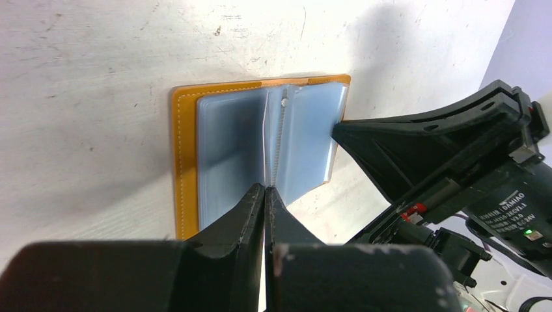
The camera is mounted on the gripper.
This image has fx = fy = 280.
Which is closer to the camera if you compare pixel (319, 202) and pixel (140, 21)? Format: JSON
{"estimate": "pixel (140, 21)"}
Which is nearer in depth, pixel (79, 30) or pixel (419, 153)? Format: JSON
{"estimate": "pixel (79, 30)"}
Which sits closer to the camera, pixel (427, 30) or pixel (285, 125), in this frame? Format: JSON
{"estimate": "pixel (285, 125)"}
Say the depth of pixel (514, 92). (in m) Round it. Format: JSON
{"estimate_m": 0.18}
I need the actual distance from pixel (419, 153) to pixel (285, 125), not the on-screen one. (in m) Round it. Format: JSON
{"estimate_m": 0.10}
What distance separates pixel (427, 30) from pixel (319, 202), in m? Round it. Format: JSON
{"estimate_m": 0.23}
